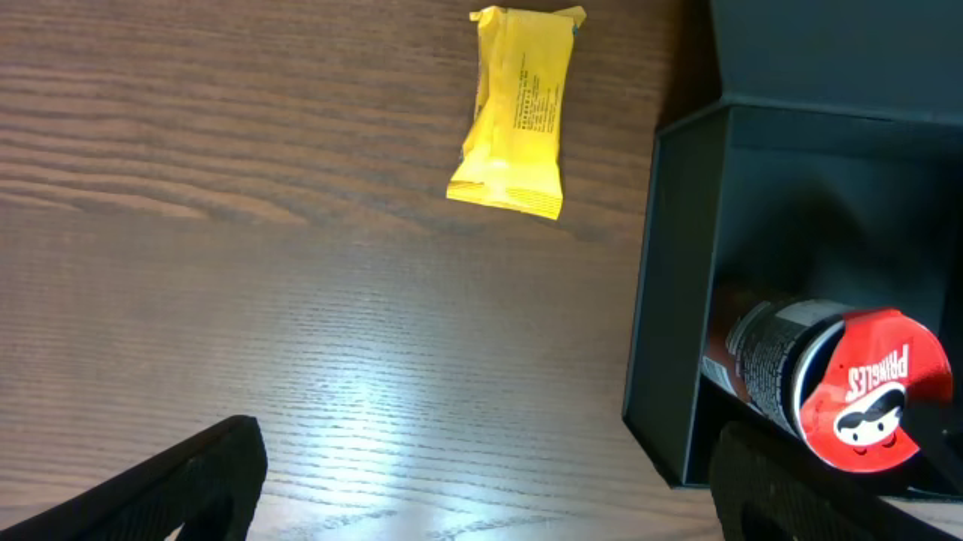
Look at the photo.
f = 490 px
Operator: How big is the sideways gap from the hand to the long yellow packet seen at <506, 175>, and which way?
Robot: right 1.2 cm
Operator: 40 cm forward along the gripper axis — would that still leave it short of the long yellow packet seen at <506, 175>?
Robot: no
